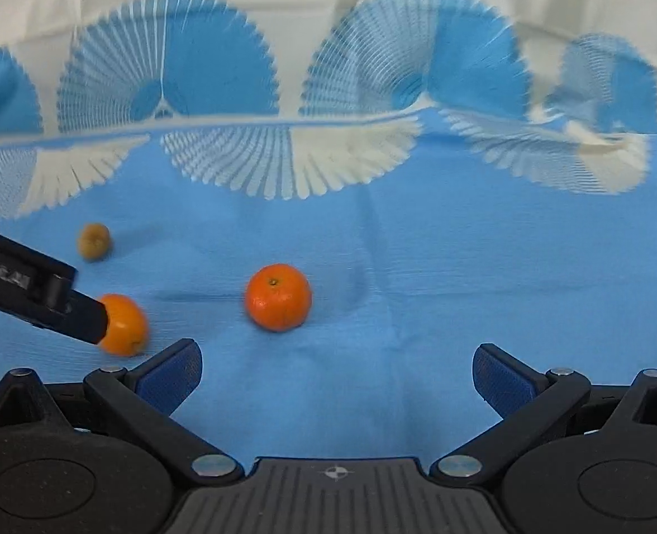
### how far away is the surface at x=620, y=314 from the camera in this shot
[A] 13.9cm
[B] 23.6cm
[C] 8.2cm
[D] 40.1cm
B

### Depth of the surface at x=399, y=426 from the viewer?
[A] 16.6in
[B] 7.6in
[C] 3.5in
B

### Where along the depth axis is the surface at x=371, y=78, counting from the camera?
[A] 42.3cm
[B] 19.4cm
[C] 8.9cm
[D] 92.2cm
A

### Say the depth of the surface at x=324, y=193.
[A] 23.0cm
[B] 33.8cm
B

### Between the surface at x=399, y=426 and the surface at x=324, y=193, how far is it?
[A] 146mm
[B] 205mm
B

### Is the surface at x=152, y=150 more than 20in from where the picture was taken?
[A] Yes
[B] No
B

